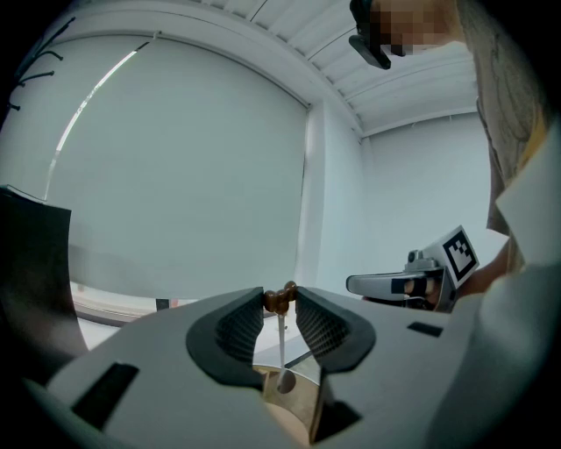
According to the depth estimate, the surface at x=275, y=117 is 916 mm from the camera.
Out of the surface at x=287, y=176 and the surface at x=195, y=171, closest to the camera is the surface at x=195, y=171.
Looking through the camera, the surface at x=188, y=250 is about 586 mm away.
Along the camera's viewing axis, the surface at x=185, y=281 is 569 mm out.
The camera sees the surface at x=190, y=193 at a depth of 594 mm.
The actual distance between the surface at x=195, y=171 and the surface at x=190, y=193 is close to 123 mm.
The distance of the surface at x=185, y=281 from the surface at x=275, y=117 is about 1307 mm.
